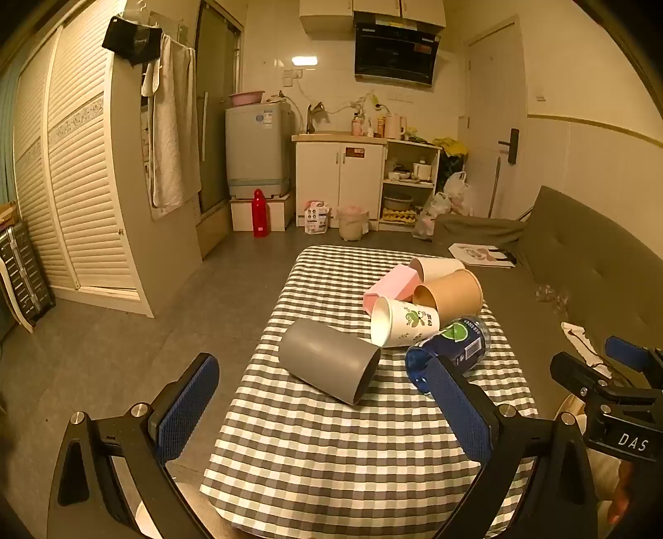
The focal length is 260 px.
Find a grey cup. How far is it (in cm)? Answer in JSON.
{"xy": [327, 360], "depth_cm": 24.7}
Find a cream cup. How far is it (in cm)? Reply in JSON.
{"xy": [439, 267], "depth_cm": 40.8}
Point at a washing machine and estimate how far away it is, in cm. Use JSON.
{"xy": [256, 149], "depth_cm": 172.2}
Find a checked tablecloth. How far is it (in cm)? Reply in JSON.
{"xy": [315, 447], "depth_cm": 21.7}
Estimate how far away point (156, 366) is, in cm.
85.7
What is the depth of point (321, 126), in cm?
202.8
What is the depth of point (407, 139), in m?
1.867
